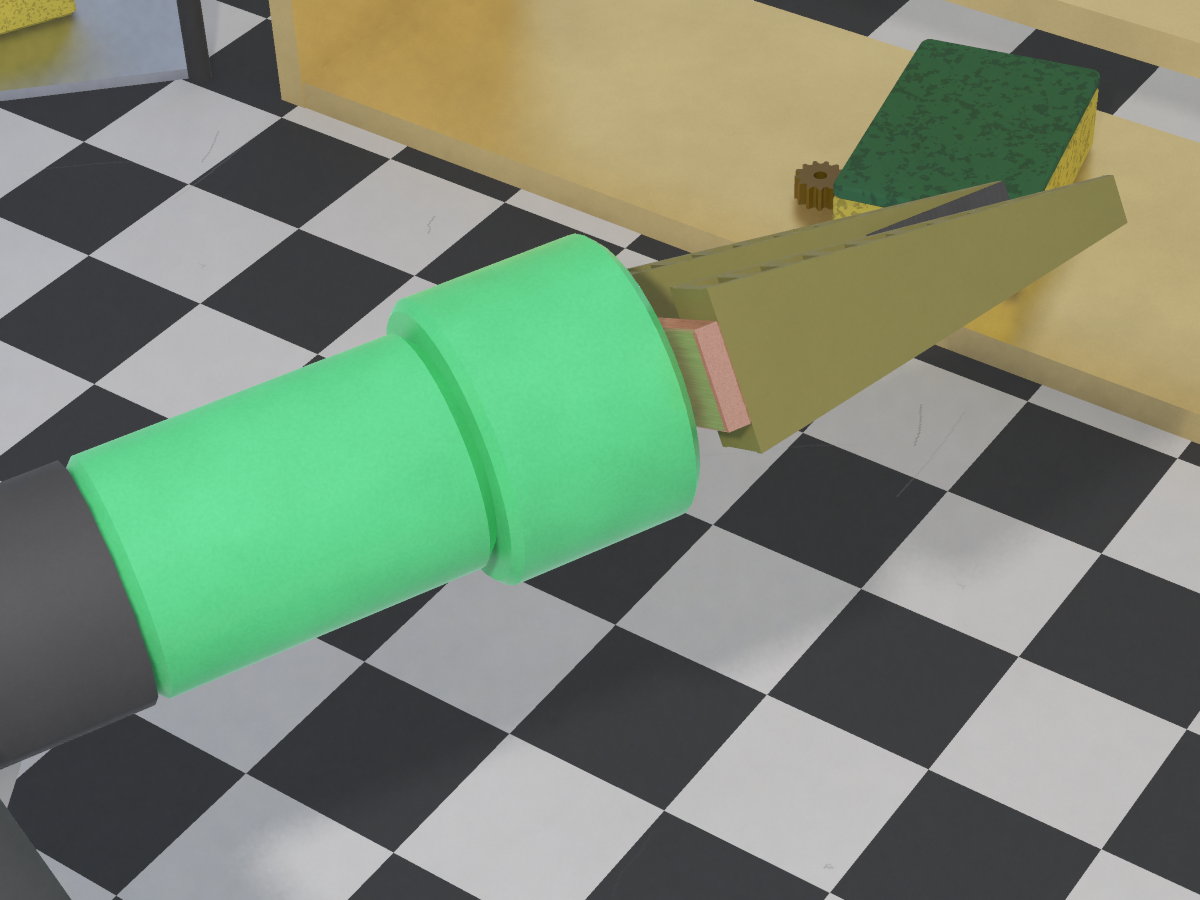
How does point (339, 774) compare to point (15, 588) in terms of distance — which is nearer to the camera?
point (15, 588)

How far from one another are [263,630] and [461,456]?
0.053 metres

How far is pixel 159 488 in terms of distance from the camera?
51.2 centimetres

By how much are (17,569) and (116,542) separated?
0.064 feet

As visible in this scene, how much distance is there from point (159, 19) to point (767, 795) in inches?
21.04

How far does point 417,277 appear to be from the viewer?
1020 millimetres

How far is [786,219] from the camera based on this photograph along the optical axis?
40.12 inches

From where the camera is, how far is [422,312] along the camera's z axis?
1.762 ft

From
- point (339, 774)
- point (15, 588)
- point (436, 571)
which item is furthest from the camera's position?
point (339, 774)

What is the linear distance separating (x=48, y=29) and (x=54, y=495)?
69.6 centimetres

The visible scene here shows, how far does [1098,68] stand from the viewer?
1120 mm

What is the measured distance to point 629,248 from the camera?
103.0 centimetres

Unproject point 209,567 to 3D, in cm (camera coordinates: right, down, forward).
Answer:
(-7.7, 2.3, 51.1)

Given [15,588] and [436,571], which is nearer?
[15,588]

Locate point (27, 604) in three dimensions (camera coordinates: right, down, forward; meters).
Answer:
(-0.111, 0.030, 0.500)

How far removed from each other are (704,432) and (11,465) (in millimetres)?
252

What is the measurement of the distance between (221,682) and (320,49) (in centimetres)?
36.0

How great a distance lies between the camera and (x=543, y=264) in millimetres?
545

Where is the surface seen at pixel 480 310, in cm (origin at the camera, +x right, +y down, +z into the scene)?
(-2.5, -2.9, 53.4)

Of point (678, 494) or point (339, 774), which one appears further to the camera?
point (339, 774)

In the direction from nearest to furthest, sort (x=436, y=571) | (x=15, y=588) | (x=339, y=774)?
(x=15, y=588) < (x=436, y=571) < (x=339, y=774)

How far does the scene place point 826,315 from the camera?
0.537 meters

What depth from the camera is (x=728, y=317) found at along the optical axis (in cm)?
52.5
